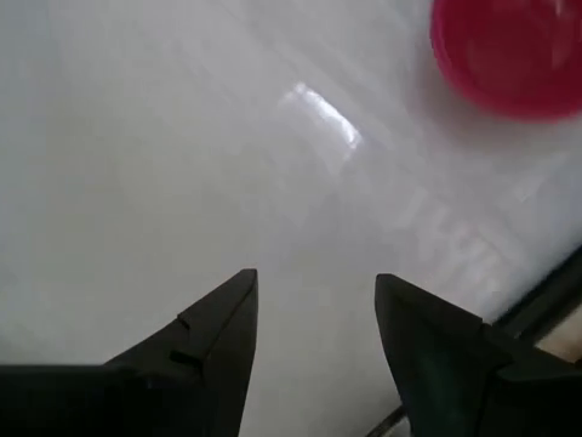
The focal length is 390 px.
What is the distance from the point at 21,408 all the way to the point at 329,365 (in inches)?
9.31

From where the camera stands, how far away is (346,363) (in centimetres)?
25.1

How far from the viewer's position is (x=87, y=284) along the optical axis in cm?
28.3

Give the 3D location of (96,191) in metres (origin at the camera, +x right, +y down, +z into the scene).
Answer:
(-0.145, -0.020, 0.286)

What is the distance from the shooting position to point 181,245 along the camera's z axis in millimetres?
274

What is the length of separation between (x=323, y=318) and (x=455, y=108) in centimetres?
15.8

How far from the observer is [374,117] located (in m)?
0.26

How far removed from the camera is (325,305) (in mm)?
256

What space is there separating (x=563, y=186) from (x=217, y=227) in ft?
0.71

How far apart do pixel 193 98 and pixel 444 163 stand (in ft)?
0.58

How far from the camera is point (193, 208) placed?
0.899ft

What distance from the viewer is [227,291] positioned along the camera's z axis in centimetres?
8.9

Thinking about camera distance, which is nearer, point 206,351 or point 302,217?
point 206,351

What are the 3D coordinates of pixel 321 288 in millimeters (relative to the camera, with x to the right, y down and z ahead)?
(20, 45, 257)

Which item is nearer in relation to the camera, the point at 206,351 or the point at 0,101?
the point at 206,351

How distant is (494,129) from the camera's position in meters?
0.25
